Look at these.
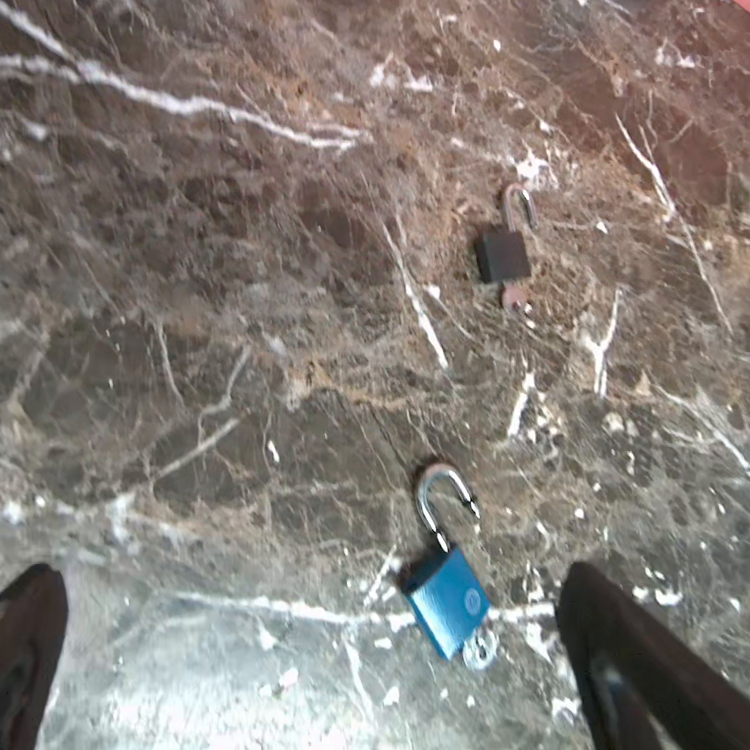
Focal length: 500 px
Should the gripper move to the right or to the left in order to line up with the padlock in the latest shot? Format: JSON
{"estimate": "right"}
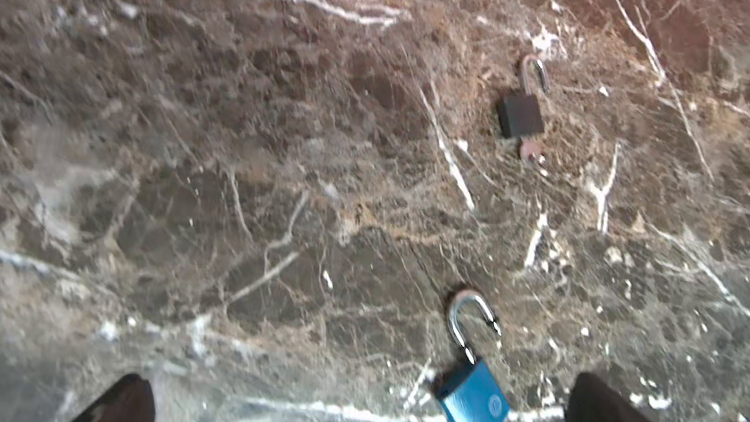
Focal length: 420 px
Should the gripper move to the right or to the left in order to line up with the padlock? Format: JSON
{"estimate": "right"}
